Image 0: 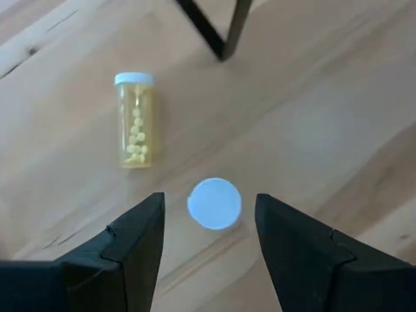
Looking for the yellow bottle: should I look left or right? left
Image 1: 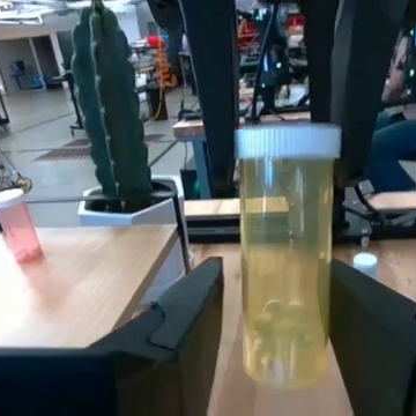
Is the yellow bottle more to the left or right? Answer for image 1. right
